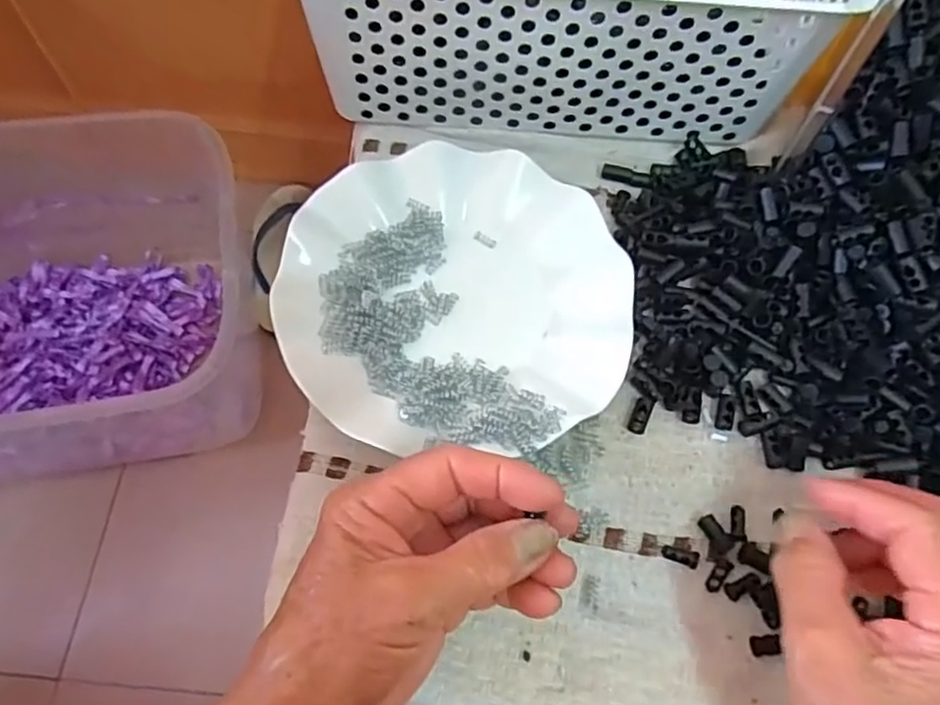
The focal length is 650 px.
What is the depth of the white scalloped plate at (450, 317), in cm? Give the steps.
Endpoints: (269, 297), (632, 297)
Actual span ~ 19.5 cm
Span in pixels = 632 - 269 = 363 px
Depth = focal length * actual span / span in pixels = 650 * 19.5 / 363 = 34.9 cm
